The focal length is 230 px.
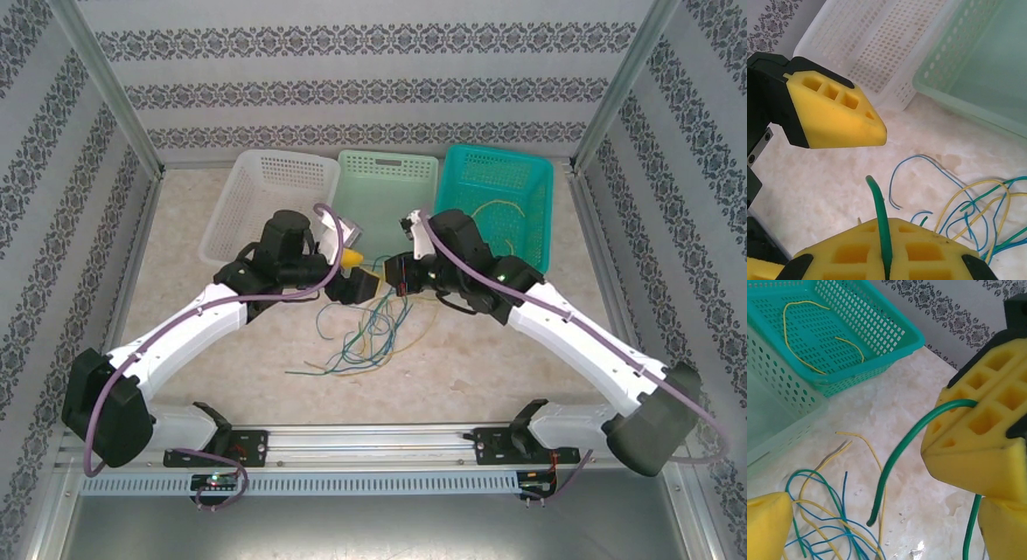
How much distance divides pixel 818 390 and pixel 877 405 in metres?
0.15

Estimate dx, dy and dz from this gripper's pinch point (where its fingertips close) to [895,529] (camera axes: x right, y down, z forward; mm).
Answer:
(12, 119, 227)

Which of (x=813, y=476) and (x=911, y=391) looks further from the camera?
(x=911, y=391)

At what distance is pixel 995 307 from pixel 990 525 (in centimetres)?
60.9

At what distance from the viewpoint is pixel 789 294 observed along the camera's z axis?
0.50 meters

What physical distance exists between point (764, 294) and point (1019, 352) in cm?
54.1

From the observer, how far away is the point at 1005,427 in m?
0.07

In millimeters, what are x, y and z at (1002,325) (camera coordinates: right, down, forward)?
(289, -235, 573)

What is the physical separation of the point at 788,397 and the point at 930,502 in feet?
0.89

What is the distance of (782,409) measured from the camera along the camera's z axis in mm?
348

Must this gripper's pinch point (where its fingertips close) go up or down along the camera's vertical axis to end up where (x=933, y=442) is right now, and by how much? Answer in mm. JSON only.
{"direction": "up", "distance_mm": 26}

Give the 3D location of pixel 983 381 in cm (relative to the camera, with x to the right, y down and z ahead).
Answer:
(4.1, -1.6, 9.7)

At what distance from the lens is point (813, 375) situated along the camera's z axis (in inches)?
10.88

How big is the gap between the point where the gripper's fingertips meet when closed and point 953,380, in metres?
0.06

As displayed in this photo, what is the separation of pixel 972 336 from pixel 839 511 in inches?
21.98

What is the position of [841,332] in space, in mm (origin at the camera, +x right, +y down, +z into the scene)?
(-99, -193, 503)

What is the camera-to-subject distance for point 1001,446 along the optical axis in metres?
0.07

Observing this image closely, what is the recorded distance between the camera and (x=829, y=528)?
288mm

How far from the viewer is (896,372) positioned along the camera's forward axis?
51.1 cm

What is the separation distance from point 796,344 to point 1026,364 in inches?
17.01

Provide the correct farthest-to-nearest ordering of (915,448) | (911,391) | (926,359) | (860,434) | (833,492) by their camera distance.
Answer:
(926,359) > (911,391) > (915,448) > (860,434) > (833,492)

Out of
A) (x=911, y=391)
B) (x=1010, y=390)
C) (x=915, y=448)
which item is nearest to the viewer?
(x=1010, y=390)

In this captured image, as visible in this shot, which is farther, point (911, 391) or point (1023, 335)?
point (911, 391)

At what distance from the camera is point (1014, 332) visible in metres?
0.10

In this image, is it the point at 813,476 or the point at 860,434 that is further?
the point at 860,434

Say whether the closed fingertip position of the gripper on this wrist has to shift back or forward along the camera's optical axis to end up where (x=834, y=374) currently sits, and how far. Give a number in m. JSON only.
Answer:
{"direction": "forward", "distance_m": 0.197}

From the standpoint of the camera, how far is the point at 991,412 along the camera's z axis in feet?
0.27
